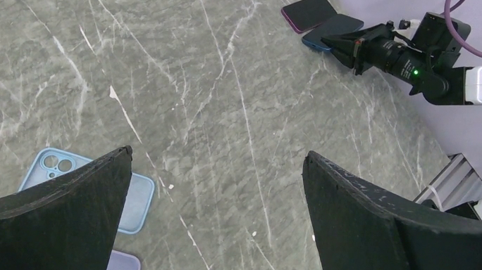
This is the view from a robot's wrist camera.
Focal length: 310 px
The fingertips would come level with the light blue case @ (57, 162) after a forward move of 0.121 metres.
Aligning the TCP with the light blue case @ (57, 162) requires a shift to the left.
